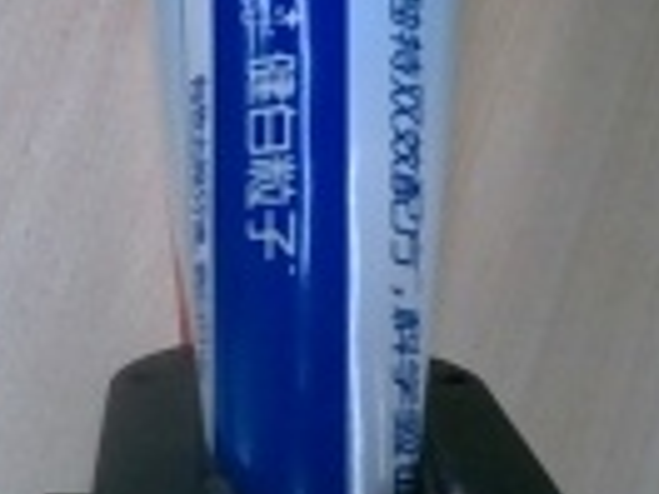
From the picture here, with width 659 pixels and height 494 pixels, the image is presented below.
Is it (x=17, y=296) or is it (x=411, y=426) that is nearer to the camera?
(x=411, y=426)

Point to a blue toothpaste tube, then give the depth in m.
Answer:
(302, 92), 0.081 m

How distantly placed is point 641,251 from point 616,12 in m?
0.037

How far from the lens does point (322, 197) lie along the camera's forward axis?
82 mm

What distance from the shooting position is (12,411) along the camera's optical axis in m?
0.153

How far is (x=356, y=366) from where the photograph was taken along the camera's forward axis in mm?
83

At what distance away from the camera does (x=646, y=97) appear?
0.177 meters

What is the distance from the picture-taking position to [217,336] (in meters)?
0.083

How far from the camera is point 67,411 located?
0.508 feet

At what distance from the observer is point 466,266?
0.168 meters

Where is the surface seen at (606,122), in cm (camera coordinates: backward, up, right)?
(-17.5, 1.8, 4.1)

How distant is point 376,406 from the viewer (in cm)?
8.3

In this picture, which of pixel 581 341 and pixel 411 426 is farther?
pixel 581 341

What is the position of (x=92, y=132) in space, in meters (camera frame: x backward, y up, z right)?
(-0.163, 0.017, -0.036)

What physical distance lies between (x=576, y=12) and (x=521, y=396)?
0.197 feet
